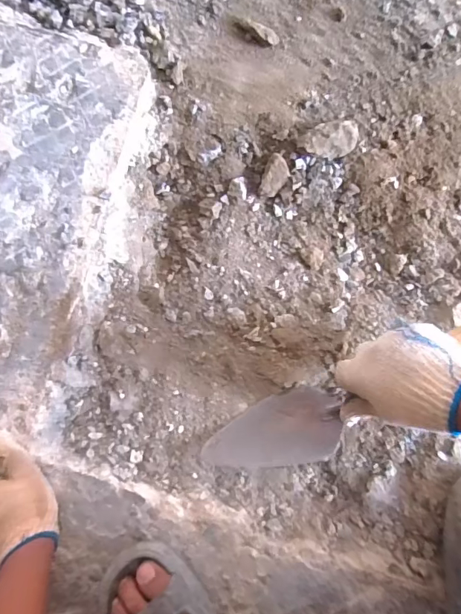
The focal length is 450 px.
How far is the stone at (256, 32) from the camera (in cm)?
56.8
